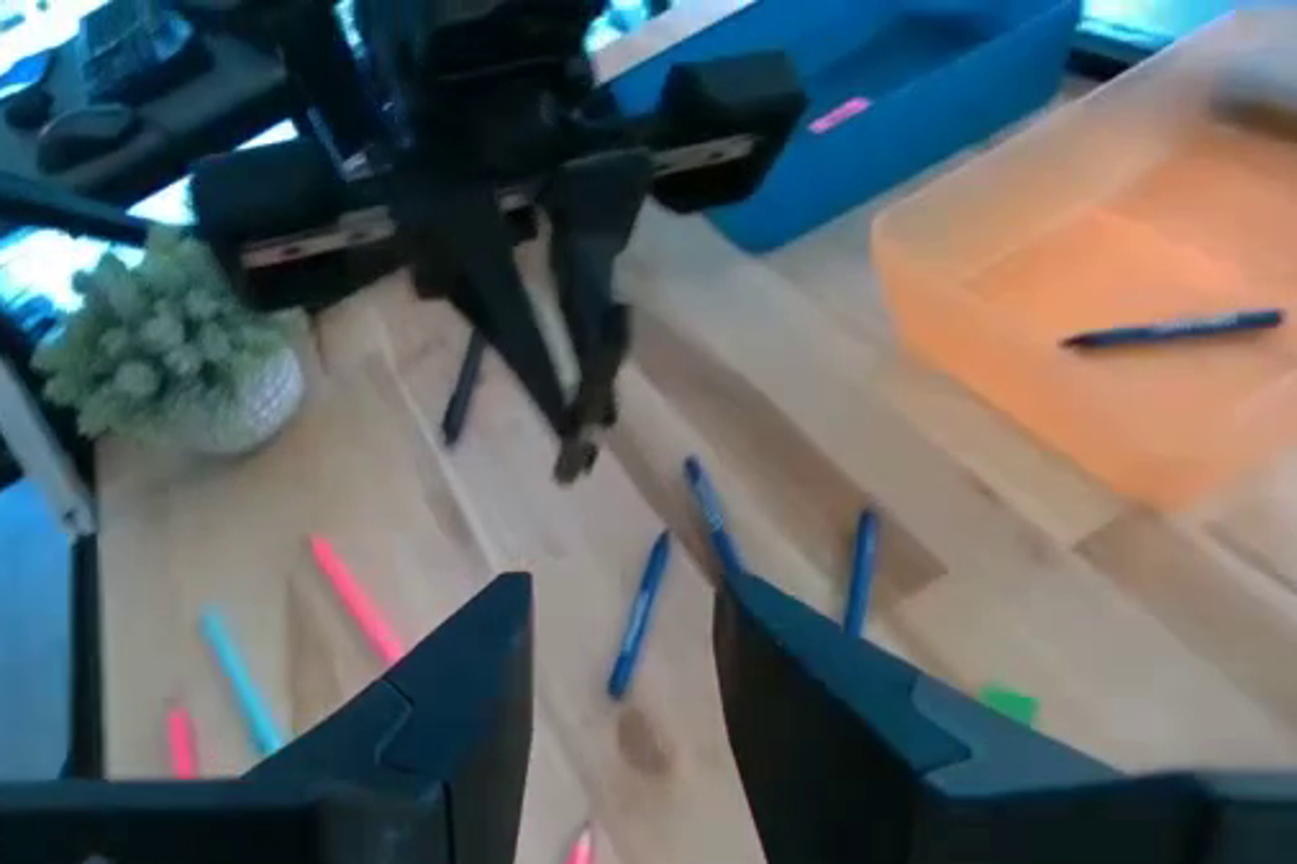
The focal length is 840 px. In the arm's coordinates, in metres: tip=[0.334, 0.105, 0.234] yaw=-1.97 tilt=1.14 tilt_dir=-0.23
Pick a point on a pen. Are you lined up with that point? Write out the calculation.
Pen: at (1180, 326)
Where the gripper would land, going straight down: below the image
Error right in the image ≈ 0.219 m
Error up in the image ≈ 0.260 m
Image right, in the arm's axes = (cos(yaw), sin(yaw)) = (cos(-1.97), sin(-1.97)) = (-0.389, -0.921)
Image up, in the arm's axes = (-sin(yaw), cos(yaw)) = (0.921, -0.389)
Move = error right × image right + error up × image up = 0.219 × (-0.389, -0.921) + 0.260 × (0.921, -0.389) = (0.154, -0.303) m
New position = tip + move = (0.334, 0.105) + (0.154, -0.303) = (0.488, -0.198) m
Distance to move = √(0.154² + (-0.303)²) = 0.340 m
Lined up (within 0.02 m)? 0.340 ≥ 0.02, so no
